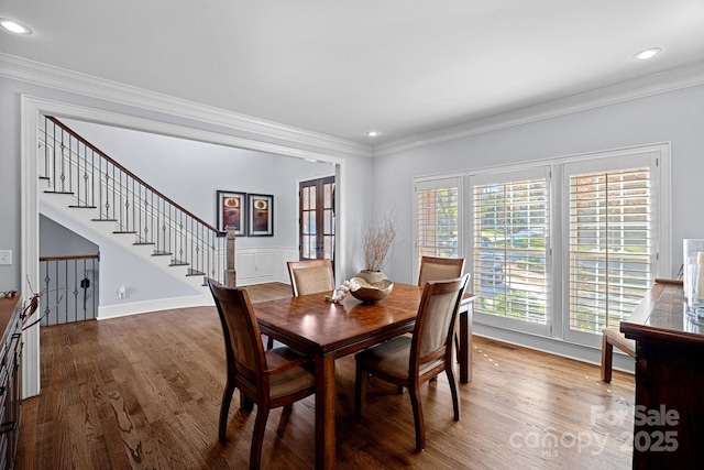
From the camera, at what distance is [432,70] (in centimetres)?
261

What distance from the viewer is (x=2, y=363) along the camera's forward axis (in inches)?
51.4

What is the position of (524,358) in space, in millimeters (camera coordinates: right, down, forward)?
(1659, 1188, 3199)

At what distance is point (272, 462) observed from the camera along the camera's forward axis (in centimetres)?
180

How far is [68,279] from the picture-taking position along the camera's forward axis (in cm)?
449

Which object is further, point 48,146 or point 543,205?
point 48,146

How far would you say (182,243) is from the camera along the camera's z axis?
20.5 ft

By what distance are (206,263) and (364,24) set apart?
18.7 feet

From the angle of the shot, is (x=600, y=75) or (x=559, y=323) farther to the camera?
(x=559, y=323)

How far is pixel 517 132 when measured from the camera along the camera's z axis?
11.5ft

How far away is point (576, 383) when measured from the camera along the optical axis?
2.68m

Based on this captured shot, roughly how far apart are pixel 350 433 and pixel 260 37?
2.57m

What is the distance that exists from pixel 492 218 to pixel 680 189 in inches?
58.0

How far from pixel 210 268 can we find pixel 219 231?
744 millimetres

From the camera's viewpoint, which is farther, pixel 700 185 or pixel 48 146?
pixel 48 146

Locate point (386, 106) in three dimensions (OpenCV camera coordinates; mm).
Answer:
(351, -1304, 3363)

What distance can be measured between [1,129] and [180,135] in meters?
1.22

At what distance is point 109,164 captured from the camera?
217 inches

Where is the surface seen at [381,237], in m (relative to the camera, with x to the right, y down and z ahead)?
(0.41, 0.03, 4.71)

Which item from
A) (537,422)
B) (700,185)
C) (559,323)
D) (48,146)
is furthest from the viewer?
(48,146)

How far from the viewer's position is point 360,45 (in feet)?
7.38

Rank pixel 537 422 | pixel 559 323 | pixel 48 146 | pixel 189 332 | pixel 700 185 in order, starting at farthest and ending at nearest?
pixel 48 146 → pixel 189 332 → pixel 559 323 → pixel 700 185 → pixel 537 422

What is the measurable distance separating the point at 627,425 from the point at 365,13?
9.84 ft
